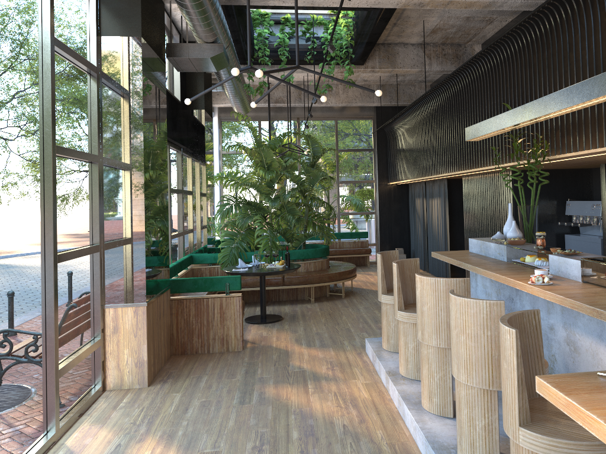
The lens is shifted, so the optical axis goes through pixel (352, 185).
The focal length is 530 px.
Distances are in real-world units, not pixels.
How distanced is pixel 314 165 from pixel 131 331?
17.7 feet

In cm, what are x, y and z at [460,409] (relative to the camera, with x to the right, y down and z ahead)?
(62, 129, 301)

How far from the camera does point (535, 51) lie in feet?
18.4

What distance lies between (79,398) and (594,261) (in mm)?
4186

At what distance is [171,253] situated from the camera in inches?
308

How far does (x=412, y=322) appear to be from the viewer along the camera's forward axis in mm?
4390

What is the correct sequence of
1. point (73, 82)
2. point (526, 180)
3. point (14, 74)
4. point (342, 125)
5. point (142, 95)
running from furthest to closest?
point (342, 125) → point (526, 180) → point (142, 95) → point (73, 82) → point (14, 74)

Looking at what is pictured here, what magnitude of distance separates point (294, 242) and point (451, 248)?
3.13 meters

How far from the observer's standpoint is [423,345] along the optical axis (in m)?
3.81

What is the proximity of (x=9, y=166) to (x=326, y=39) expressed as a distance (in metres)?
6.04

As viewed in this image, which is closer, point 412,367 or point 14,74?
point 14,74

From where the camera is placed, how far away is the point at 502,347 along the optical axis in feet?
7.64

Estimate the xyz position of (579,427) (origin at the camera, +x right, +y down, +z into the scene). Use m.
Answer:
(0.94, 1.00, 2.18)

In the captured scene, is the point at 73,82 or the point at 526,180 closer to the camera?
the point at 73,82

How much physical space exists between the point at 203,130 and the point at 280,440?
620 centimetres

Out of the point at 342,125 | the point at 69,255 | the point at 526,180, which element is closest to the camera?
the point at 69,255

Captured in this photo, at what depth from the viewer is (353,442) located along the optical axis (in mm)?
3637

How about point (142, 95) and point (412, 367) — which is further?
point (142, 95)

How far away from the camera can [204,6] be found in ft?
16.1

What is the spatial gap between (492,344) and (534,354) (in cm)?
32

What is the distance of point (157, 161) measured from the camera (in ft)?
17.9

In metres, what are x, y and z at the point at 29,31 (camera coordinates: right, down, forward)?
(-2.26, -1.07, 3.66)

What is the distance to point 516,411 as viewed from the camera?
2.21 m
